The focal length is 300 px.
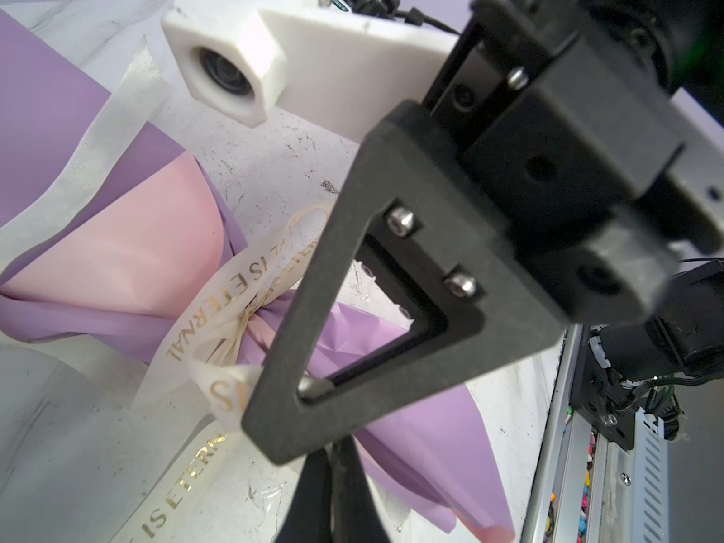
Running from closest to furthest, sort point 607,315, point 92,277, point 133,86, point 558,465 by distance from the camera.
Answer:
1. point 607,315
2. point 92,277
3. point 133,86
4. point 558,465

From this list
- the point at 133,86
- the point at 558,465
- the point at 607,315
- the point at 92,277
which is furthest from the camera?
the point at 558,465

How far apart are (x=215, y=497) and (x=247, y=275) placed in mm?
139

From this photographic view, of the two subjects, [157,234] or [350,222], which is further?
[157,234]

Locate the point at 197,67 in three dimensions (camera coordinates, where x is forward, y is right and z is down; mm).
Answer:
(99, -56, -65)

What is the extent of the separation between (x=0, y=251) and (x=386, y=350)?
18.6 centimetres

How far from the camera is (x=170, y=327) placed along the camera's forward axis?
6.46 inches

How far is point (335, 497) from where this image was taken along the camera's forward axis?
0.067 metres

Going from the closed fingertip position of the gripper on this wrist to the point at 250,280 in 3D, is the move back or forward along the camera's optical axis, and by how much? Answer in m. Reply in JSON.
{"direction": "forward", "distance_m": 0.073}

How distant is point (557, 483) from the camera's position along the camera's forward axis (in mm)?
305

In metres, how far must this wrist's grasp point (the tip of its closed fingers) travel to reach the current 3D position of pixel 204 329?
0.108

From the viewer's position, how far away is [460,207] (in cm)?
6.9

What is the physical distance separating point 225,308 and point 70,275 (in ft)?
0.257

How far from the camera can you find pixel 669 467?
36.5 centimetres

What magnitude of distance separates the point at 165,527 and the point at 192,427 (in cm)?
5.1

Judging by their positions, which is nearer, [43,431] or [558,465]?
[43,431]

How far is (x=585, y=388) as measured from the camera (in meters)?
0.361

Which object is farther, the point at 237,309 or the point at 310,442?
the point at 237,309

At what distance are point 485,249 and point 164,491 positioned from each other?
0.748ft

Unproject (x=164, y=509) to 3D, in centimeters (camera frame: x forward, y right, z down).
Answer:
(17.7, -12.0, 13.5)

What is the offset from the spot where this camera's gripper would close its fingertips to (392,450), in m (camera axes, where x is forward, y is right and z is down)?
(0.050, 0.023, 0.028)

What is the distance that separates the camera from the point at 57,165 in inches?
6.76

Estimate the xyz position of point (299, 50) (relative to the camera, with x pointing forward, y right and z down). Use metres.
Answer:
(0.089, -0.019, -0.061)

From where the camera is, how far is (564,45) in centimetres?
5.7

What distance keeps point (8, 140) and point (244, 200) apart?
0.169 meters

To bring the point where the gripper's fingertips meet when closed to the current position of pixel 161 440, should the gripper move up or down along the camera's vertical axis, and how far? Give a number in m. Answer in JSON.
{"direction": "down", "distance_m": 0.054}

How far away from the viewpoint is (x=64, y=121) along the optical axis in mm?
167
